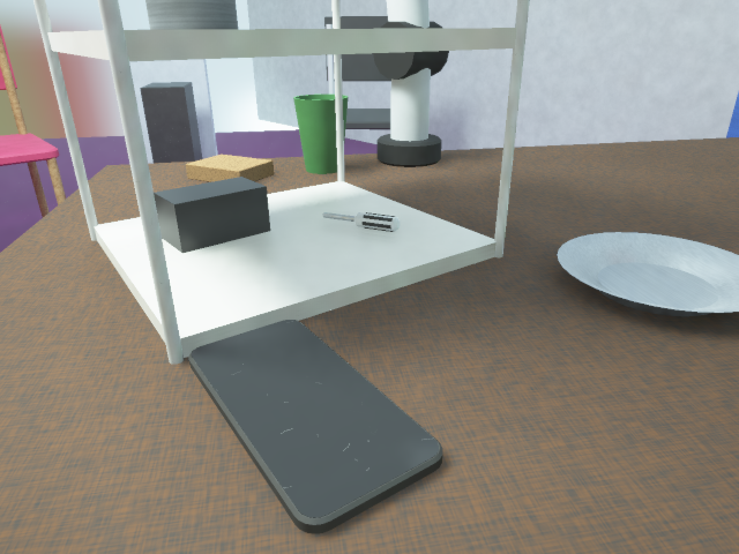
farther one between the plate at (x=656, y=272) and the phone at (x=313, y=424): The plate
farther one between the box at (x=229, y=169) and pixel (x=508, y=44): The box at (x=229, y=169)
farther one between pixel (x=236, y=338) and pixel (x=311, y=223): Pixel (x=311, y=223)
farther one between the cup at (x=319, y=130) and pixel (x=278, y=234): The cup at (x=319, y=130)
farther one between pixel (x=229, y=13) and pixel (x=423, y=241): Pixel (x=423, y=241)
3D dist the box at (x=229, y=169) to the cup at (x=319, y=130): 0.131 meters
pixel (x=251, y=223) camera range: 0.479 meters
